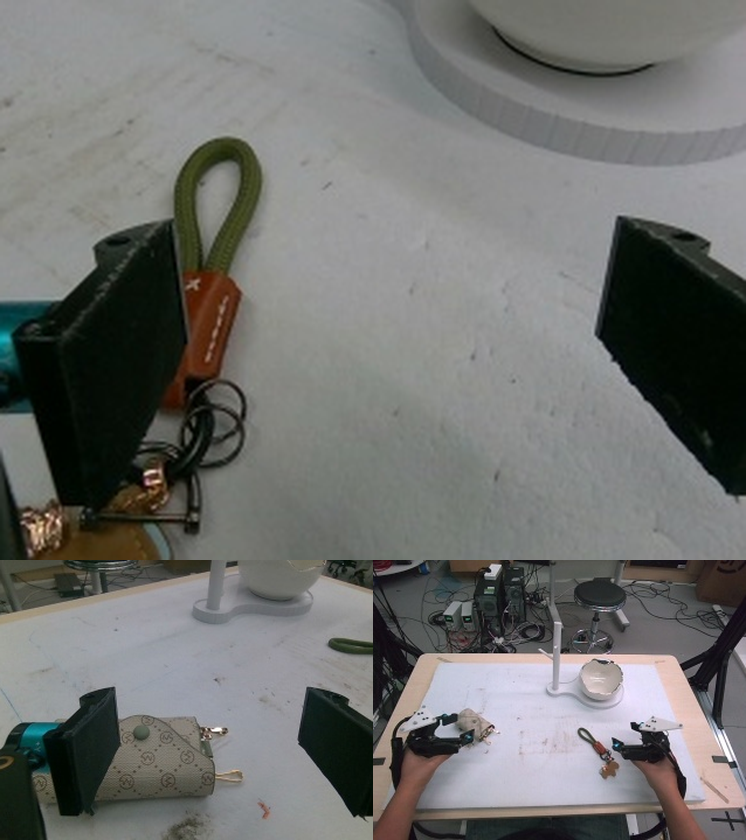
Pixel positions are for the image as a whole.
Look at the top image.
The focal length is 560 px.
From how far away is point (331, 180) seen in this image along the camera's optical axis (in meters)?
0.19

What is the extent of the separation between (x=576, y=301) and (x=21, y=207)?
0.592 feet

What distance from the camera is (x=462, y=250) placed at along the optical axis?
0.577ft

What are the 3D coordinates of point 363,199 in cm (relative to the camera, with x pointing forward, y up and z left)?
(18.8, 2.7, 0.4)

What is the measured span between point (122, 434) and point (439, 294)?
0.10 m

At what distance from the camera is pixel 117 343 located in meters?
0.08

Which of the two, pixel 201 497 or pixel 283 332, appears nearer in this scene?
pixel 201 497

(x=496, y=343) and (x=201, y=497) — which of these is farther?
(x=496, y=343)

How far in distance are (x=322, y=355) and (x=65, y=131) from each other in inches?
5.50

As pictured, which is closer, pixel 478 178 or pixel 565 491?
pixel 565 491

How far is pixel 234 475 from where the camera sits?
0.425 ft

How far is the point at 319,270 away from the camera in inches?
6.63

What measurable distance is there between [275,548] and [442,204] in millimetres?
116

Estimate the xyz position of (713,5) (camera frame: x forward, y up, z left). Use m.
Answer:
(0.175, 0.084, -0.105)

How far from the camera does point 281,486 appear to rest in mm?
128

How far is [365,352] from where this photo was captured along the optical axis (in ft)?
0.50

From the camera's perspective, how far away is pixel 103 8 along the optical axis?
0.869ft
